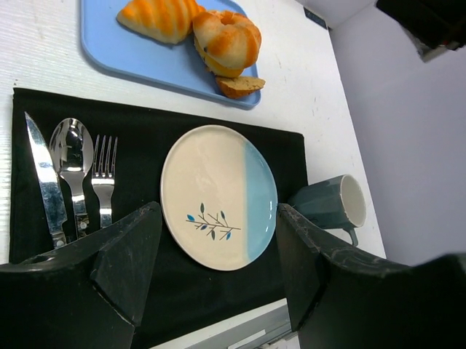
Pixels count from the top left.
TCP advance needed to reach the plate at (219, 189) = 167 mm.
